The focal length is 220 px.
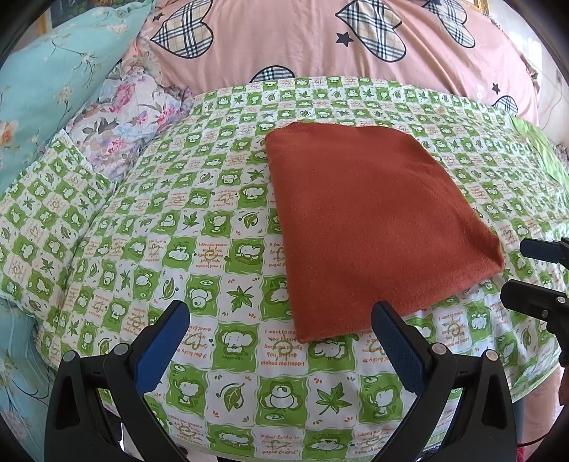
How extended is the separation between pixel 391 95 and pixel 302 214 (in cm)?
47.9

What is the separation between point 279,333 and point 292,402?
0.062 m

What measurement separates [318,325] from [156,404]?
6.63 inches

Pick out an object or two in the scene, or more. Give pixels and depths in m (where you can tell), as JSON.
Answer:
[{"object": "green-and-white checked sheet", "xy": [199, 227], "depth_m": 0.264}, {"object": "purple floral pillow", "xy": [131, 117], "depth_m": 0.394}, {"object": "rust-orange garment", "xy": [370, 220], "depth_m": 0.194}, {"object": "green checked pillow", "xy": [46, 210]}, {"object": "teal floral pillow", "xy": [46, 82]}]

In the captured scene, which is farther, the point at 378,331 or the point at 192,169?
the point at 192,169

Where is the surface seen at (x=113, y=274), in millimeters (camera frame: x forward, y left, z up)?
(234, 227, -47)

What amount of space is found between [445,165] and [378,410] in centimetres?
40.0

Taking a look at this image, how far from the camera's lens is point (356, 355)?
0.501ft

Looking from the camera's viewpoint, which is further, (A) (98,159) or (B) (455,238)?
(A) (98,159)

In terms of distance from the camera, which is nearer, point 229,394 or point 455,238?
point 229,394

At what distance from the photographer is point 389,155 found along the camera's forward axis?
25.7 cm

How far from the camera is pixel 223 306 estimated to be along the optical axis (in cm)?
19.9

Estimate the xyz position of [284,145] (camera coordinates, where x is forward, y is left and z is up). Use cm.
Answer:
(29.2, -0.7, 13.3)

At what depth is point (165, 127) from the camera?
0.476 meters

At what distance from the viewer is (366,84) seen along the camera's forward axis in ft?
1.385

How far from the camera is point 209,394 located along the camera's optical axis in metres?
0.145

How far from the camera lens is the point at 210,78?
47.0cm

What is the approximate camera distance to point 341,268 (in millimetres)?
173
